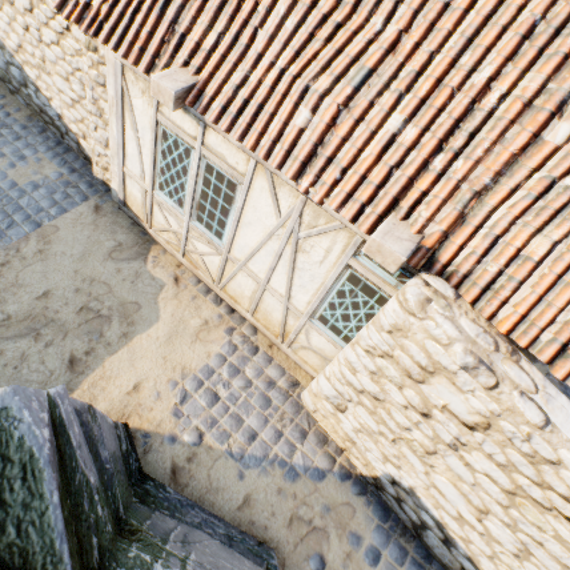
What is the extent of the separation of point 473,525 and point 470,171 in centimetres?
365

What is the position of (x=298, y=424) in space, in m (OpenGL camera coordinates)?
(0.15, -1.92, -6.18)

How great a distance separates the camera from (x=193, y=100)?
4605mm

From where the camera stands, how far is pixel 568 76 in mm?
3914

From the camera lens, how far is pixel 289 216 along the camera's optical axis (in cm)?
486

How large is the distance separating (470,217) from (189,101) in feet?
10.4

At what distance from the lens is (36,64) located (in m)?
6.68

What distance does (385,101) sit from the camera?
4.25m

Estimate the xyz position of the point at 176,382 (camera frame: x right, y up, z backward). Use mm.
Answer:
(-1547, -1353, -5938)

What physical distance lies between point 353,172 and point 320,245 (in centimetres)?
95

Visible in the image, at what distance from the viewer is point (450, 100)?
13.5 feet

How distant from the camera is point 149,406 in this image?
5659 millimetres

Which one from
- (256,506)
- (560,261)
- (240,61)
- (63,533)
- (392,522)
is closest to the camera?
(63,533)

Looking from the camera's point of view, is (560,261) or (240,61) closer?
(560,261)

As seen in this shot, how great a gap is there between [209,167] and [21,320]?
136 inches

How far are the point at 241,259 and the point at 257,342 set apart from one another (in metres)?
1.44

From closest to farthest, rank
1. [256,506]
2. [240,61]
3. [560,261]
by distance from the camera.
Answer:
1. [560,261]
2. [240,61]
3. [256,506]

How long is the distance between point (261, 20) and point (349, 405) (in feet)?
15.0

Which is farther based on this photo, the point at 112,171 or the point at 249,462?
the point at 112,171

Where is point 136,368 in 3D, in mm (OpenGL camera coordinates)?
(-2105, -1153, -5865)

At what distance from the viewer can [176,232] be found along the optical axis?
6.55 meters

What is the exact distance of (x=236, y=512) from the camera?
5.36 metres

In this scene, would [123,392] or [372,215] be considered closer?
[372,215]
